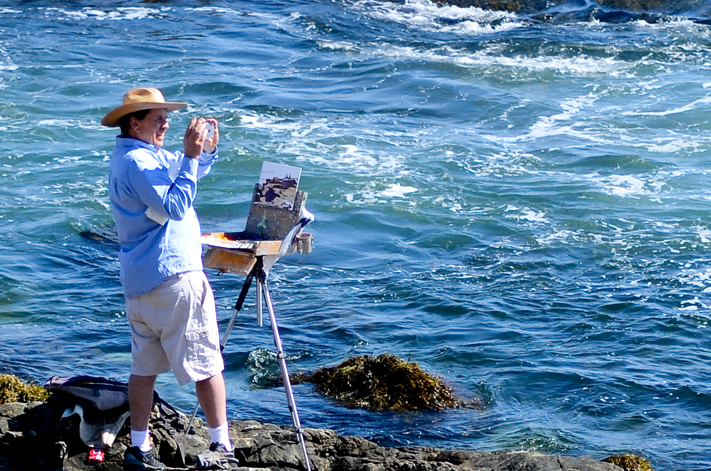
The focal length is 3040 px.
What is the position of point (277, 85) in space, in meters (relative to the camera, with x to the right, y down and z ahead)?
(-0.93, -1.79, 36.53)

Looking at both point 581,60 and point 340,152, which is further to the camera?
point 581,60

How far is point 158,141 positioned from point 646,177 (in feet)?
56.5

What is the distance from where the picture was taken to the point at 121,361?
72.6 ft

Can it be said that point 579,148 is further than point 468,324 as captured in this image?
Yes

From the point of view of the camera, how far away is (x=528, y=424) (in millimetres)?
20651

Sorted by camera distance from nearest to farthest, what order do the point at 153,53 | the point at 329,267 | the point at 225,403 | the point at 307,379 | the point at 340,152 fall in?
the point at 225,403
the point at 307,379
the point at 329,267
the point at 340,152
the point at 153,53

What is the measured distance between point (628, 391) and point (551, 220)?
697 centimetres

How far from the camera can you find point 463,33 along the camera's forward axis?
1602 inches

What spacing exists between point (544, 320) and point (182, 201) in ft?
35.0

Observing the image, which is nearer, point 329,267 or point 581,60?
point 329,267

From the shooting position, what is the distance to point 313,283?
2585cm

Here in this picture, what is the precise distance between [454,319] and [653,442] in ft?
14.1

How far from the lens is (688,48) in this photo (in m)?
39.7

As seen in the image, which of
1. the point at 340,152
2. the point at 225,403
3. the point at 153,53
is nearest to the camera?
the point at 225,403

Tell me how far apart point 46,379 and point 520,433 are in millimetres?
3349

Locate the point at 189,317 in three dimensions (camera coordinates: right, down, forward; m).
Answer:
(-0.78, 0.38, 14.27)

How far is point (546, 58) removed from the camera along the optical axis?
127 feet

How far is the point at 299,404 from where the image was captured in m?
20.8

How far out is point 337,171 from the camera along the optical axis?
102 ft

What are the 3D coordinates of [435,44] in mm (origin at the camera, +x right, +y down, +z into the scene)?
(1043, -2491, 39703)

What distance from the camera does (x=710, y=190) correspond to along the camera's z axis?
30.5 meters

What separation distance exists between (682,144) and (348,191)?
15.8ft
